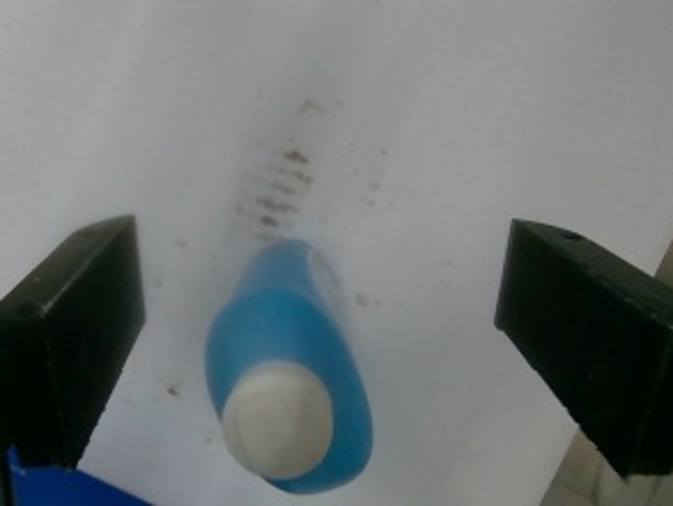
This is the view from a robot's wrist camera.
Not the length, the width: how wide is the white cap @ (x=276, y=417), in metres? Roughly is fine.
Maybe 0.03 metres.
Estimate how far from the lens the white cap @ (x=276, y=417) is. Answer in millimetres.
About 139 millimetres.
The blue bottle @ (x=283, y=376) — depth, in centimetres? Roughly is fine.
The depth is 15 centimetres.
